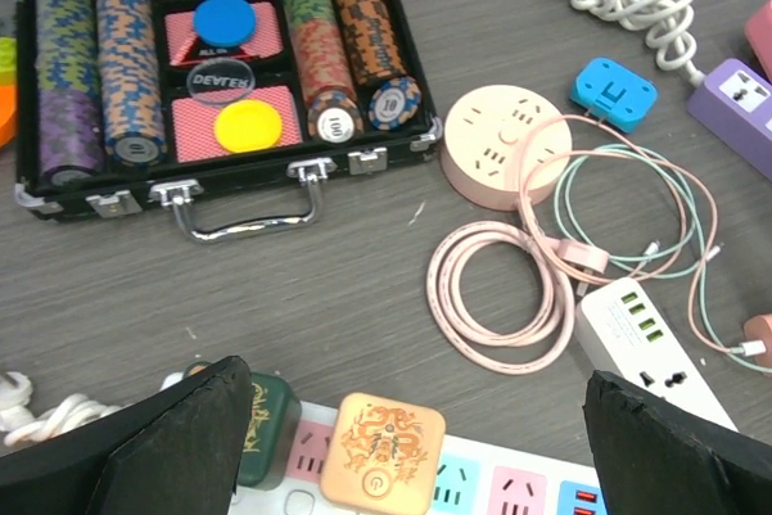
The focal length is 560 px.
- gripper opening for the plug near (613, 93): 6 cm.
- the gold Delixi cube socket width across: 5 cm.
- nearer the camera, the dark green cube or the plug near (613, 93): The dark green cube.
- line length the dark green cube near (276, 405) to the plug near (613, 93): 37 cm.
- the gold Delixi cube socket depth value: 27 cm.
